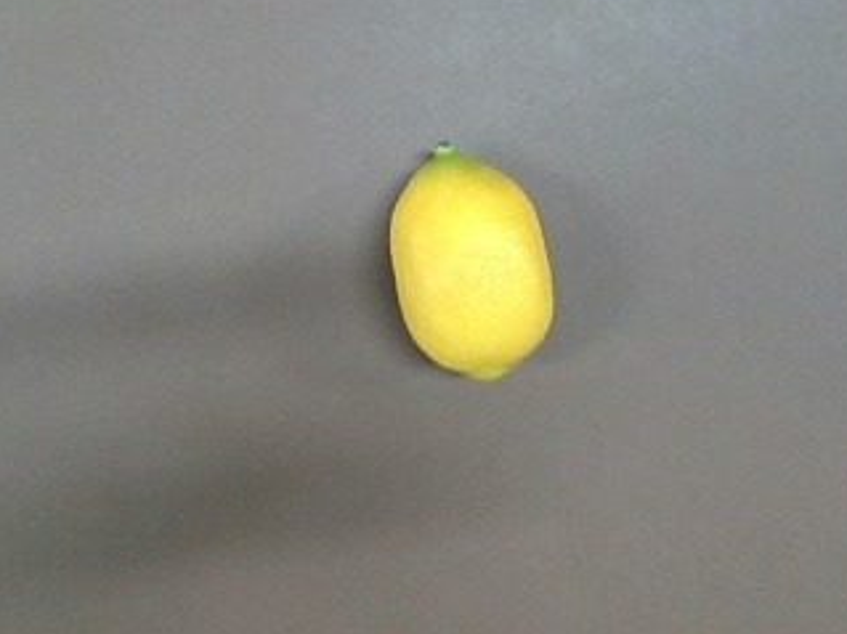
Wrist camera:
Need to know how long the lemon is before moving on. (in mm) approx. 92 millimetres
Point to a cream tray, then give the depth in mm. I can't answer that: there isn't a cream tray in the photo.
